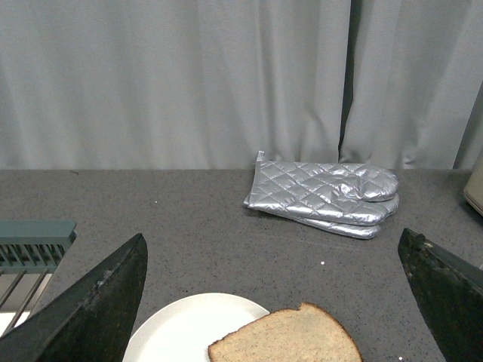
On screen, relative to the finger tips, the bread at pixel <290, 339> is lower.
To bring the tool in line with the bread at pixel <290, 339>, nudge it right.
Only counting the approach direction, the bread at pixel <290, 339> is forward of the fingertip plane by 4.3 in.
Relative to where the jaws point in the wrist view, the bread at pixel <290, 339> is 8.9 in down.
